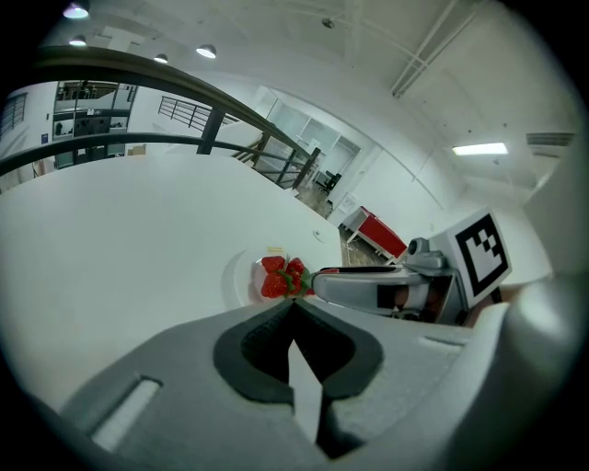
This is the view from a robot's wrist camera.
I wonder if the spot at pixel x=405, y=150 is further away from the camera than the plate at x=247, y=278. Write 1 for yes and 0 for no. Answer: 1
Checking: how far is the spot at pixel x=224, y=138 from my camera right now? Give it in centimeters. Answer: 216.7 centimeters
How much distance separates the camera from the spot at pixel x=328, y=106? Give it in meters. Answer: 2.477 meters
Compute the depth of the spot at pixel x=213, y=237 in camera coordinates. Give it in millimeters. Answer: 203 millimeters
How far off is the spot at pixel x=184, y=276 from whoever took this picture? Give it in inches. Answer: 5.3 inches
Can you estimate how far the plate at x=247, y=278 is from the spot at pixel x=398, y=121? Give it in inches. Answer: 159.9 inches
